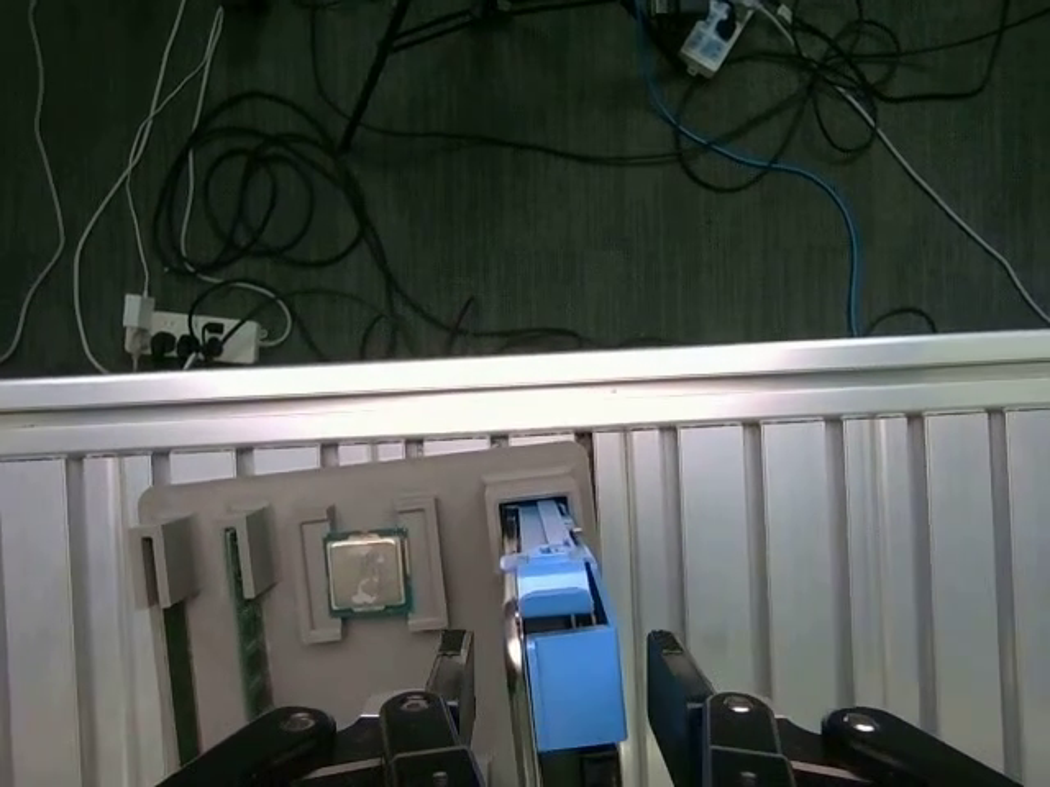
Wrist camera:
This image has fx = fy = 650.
the processor chip width estimate: 1.4 in
distance camera to the disk: 6.2 in
the processor chip at pixel (363, 571) ↔ the grey tray at pixel (327, 486) distance: 1.7 in
